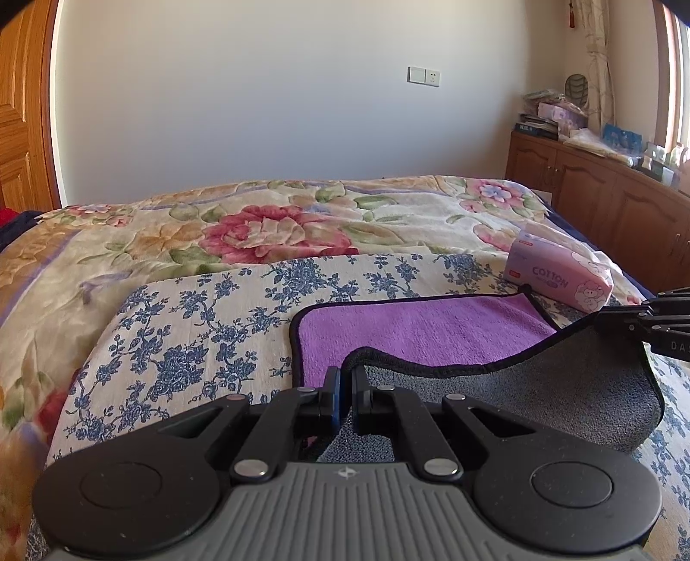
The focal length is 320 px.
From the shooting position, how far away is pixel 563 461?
0.053 meters

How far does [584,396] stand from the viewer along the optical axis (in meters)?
0.172

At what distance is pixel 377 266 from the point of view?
40.5 centimetres

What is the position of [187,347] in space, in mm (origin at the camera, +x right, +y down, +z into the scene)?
(-145, 44, 263)

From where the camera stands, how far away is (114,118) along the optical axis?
103.9cm

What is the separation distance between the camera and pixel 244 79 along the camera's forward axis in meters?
1.123

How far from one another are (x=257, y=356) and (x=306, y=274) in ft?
0.491

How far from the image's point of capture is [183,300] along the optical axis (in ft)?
1.075

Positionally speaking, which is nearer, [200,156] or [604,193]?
[604,193]

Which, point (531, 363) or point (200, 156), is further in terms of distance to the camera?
point (200, 156)

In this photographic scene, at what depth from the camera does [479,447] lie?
0.066m

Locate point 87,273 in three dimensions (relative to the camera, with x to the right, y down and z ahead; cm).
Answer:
(-41.8, -4.1, 38.9)

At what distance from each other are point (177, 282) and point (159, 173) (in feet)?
4.173

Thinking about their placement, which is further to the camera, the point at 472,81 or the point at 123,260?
the point at 472,81

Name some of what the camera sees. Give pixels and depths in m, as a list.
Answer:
- blue-flowered cloth (194, 319): 0.300 m
- towel (414, 328): 0.297 m

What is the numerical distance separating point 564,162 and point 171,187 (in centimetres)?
187.4

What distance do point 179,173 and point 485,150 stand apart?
159.2cm

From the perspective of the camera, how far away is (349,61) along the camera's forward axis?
46.07 inches
